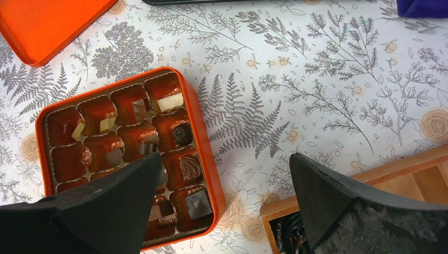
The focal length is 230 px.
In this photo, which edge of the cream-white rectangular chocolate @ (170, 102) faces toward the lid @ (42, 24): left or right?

left

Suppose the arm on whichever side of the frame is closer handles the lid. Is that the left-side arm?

yes

